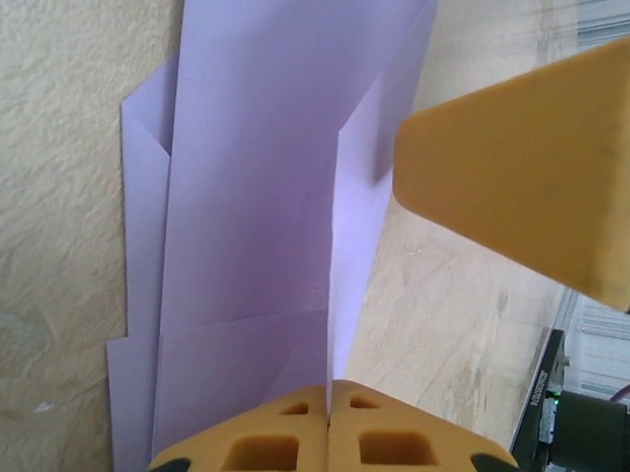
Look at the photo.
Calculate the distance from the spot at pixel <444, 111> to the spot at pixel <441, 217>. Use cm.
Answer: 1.7 centimeters.
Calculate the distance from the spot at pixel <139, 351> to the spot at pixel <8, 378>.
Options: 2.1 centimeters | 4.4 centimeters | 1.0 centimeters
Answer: 2.1 centimeters
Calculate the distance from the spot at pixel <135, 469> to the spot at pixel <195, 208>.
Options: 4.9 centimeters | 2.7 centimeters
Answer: 4.9 centimeters
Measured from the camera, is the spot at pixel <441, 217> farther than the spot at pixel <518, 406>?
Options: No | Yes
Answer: No
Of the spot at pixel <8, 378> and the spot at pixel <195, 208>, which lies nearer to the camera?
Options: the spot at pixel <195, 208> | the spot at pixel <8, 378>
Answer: the spot at pixel <8, 378>
